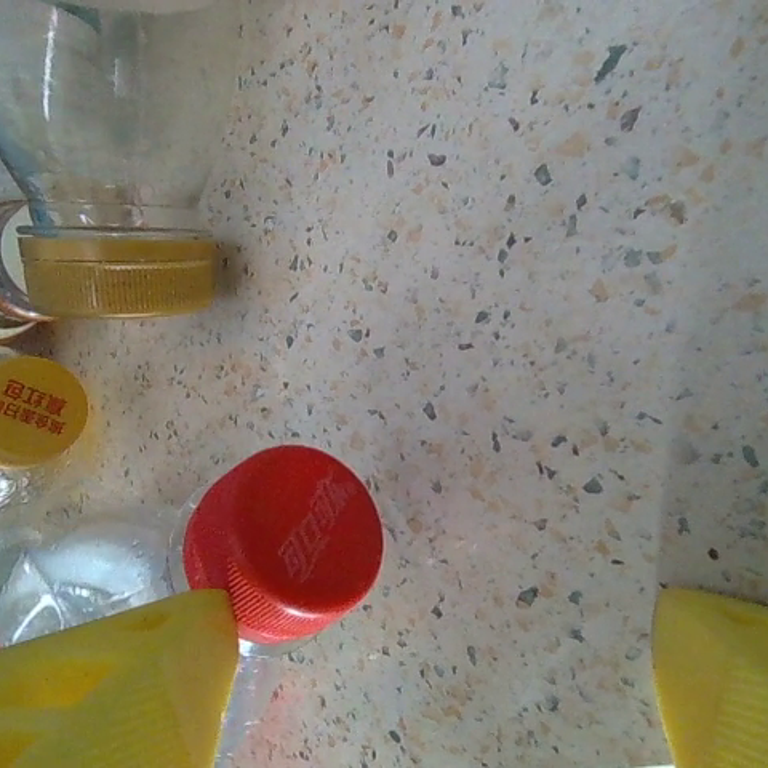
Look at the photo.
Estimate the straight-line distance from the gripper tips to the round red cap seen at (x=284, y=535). roughly 2.7 centimetres
